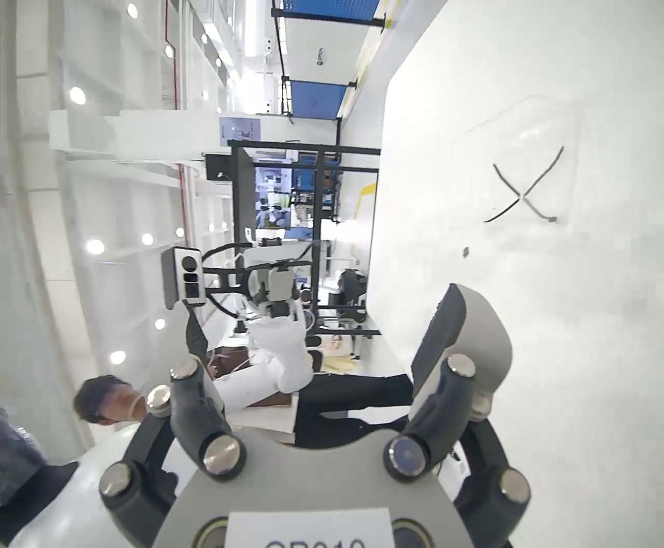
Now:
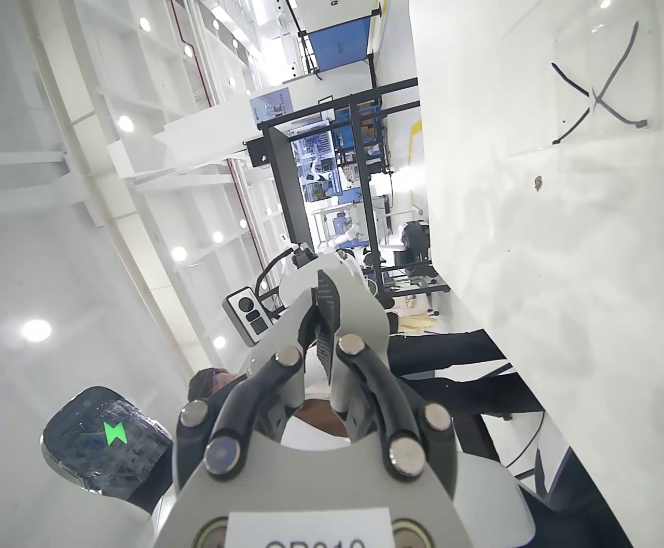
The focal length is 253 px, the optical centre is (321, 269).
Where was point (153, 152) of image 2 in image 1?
[96, 133]
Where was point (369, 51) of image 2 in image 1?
[339, 114]
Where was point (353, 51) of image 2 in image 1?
[325, 109]
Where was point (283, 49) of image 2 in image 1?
[263, 84]
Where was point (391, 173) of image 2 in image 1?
[337, 222]
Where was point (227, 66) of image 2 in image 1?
[205, 80]
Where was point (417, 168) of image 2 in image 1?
[361, 224]
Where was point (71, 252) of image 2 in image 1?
out of view
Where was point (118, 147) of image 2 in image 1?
[61, 116]
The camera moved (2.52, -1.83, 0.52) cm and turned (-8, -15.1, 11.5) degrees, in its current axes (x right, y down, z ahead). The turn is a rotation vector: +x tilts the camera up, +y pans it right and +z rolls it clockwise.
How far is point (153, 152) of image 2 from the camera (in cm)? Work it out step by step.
In image 1: (96, 133)
Lens distortion: too large to triangulate
Depth by eye ≈ 257.0 cm
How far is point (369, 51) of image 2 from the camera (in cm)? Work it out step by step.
In image 1: (339, 114)
Lens distortion: too large to triangulate
Depth by eye ≈ 339.7 cm
